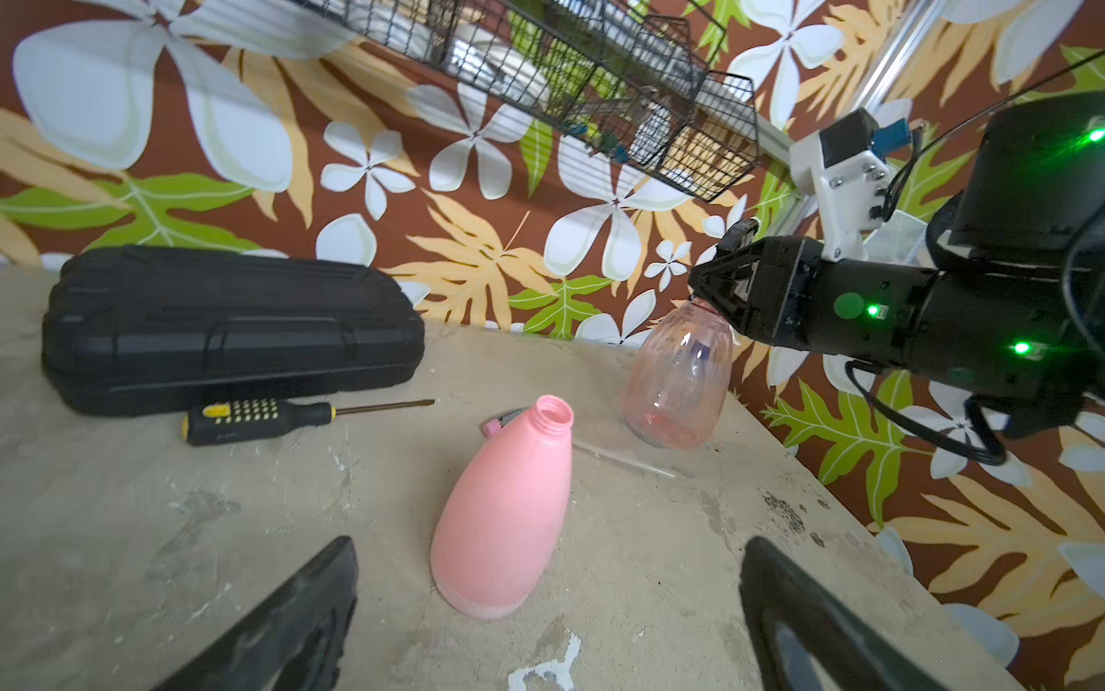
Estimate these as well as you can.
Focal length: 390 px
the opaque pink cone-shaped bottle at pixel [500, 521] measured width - 0.07 meters.
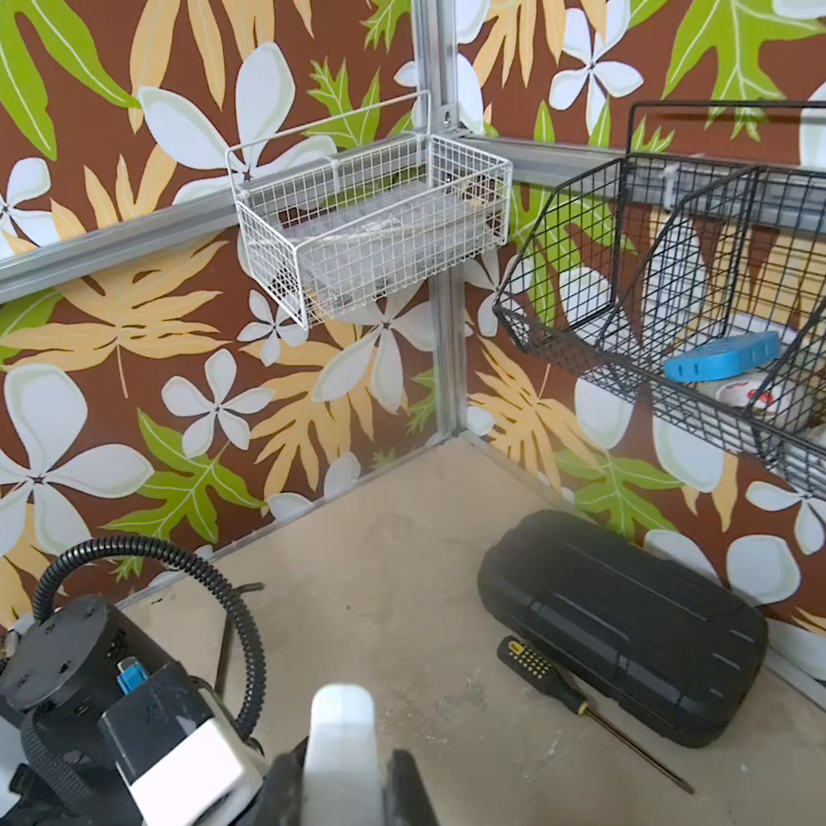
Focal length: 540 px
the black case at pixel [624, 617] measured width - 0.14 meters.
